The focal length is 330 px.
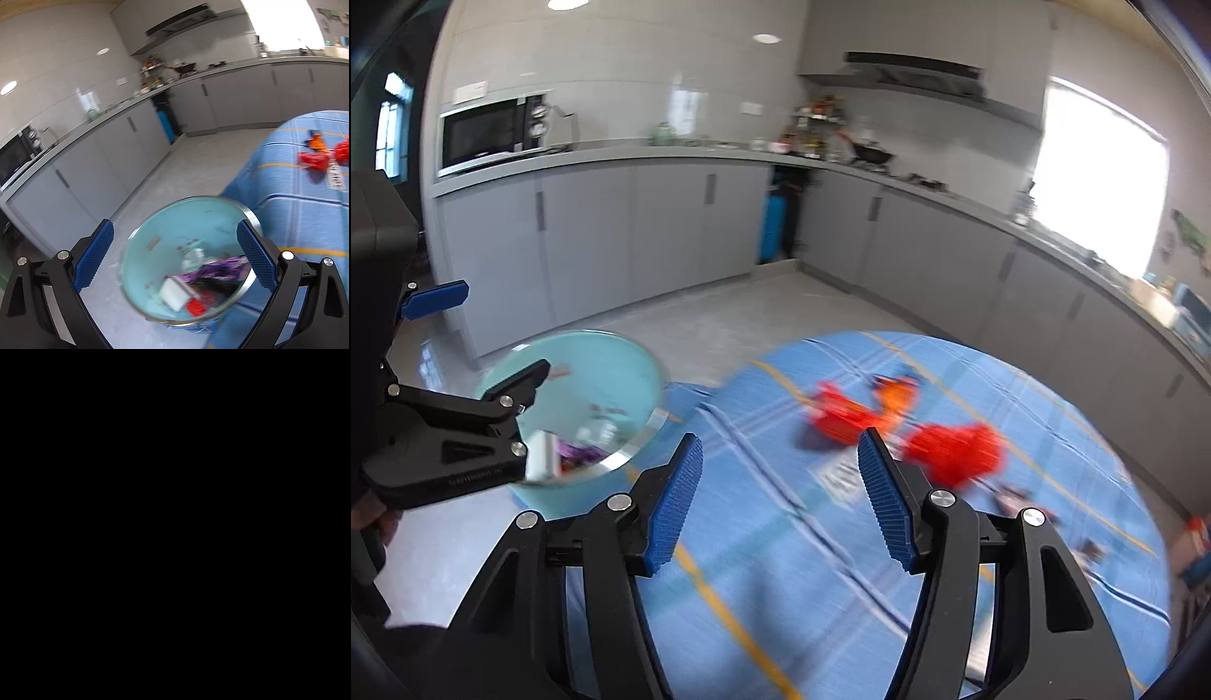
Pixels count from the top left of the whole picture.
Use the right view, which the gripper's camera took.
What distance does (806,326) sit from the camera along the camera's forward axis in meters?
1.663

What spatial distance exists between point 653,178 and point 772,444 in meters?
1.315

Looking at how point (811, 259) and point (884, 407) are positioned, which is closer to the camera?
point (884, 407)

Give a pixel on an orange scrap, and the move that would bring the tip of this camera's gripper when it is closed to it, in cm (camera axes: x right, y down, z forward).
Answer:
(897, 396), offset (11.3, 0.4, 17.0)

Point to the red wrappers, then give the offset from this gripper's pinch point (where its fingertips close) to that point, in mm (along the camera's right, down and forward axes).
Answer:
[953, 453], offset (139, 42, 98)

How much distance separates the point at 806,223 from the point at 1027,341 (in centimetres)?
155.3

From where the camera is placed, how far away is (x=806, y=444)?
25.5cm

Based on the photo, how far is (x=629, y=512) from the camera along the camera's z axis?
68 mm

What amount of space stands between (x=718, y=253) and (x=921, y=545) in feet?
5.686

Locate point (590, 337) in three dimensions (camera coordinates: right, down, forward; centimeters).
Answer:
(-22.4, -1.9, 35.6)

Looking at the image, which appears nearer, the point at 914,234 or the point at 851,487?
the point at 851,487

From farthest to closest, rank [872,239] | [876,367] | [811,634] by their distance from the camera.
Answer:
[872,239] → [876,367] → [811,634]

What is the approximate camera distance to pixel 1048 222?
1451mm

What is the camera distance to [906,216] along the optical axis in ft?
5.350

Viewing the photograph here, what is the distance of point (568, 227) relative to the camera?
1014mm

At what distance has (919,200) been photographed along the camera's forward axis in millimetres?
1541

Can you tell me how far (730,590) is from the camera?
15.0 cm

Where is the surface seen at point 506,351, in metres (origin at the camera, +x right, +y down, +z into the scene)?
(-1.112, -0.008, 1.038)

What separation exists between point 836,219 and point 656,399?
6.340ft
